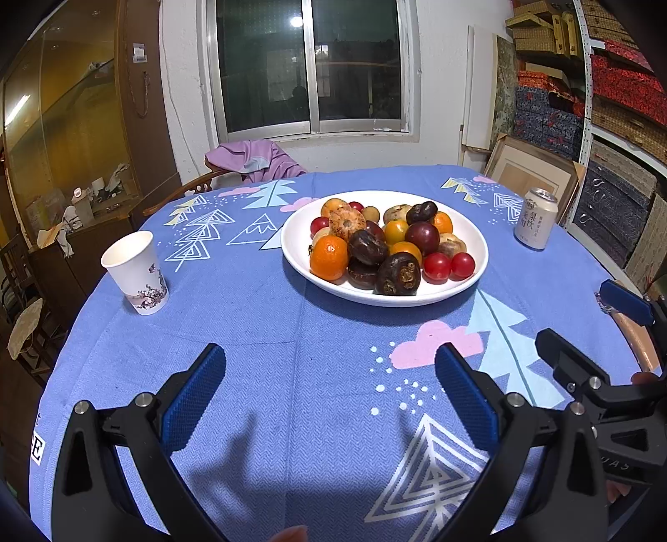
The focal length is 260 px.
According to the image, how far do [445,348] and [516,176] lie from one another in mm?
1477

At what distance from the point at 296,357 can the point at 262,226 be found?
25.6 cm

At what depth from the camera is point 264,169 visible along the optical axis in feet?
3.26

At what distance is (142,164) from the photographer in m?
0.85

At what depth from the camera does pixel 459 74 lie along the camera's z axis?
0.99m

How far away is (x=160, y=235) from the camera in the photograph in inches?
16.18

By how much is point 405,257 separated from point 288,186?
373 millimetres

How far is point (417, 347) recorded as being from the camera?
0.21 m

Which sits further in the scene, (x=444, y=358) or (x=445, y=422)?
(x=445, y=422)

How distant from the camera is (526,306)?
0.23 m

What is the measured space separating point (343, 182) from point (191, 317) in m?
0.41

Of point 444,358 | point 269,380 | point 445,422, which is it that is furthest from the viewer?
point 269,380

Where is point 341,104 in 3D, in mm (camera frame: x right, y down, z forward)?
(67, -964, 1222)

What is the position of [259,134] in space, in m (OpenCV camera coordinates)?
(-0.403, -0.803, 1.280)

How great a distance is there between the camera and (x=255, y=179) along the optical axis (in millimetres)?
1012

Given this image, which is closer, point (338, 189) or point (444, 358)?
point (444, 358)

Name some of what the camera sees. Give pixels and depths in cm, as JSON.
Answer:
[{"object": "white plate", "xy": [475, 246], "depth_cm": 28.5}, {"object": "paper cup", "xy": [136, 273], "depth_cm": 21.9}, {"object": "dark brown fruit", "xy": [398, 273], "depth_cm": 22.7}, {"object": "pale drink can", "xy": [535, 219], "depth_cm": 29.6}]

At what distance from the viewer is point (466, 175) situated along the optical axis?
21.91 inches
